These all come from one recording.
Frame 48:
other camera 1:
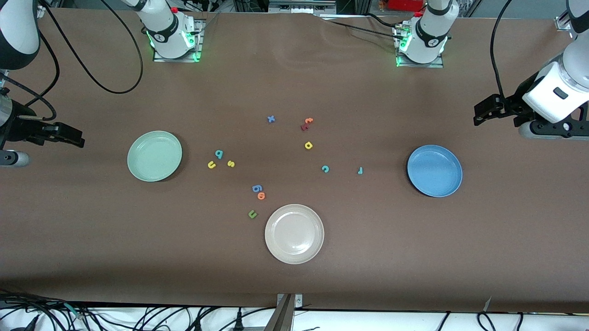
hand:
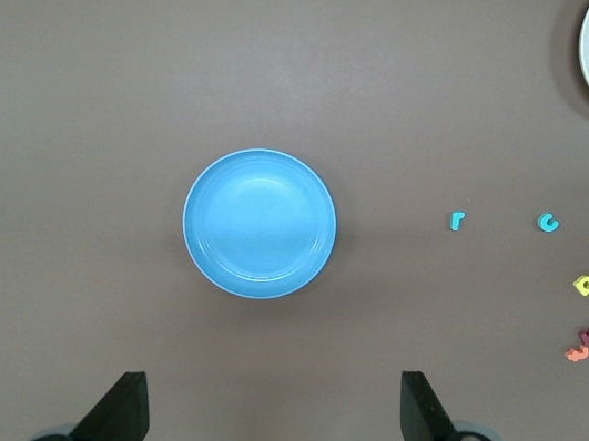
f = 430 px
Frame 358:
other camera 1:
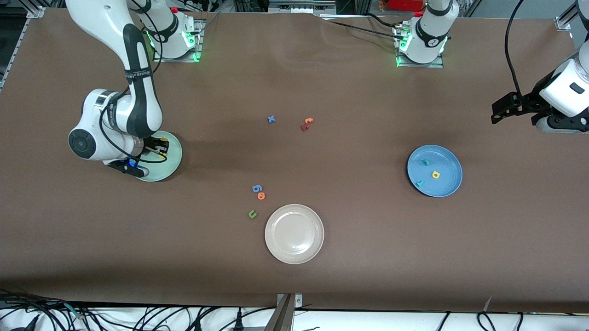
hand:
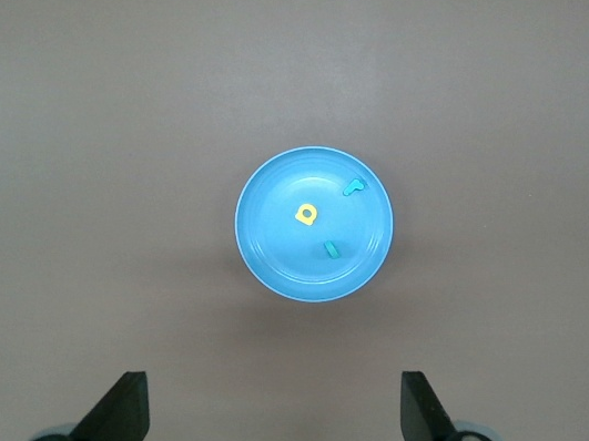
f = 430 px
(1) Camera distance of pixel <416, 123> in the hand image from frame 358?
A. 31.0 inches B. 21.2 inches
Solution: B
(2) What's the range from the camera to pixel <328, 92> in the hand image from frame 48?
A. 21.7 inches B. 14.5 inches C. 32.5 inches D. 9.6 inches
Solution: A
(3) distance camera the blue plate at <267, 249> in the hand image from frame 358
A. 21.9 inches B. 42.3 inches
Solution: A
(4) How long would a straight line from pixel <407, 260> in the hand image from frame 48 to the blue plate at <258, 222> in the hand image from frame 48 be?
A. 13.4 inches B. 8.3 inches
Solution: B
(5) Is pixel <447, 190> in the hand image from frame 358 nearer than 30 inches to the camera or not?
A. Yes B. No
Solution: A
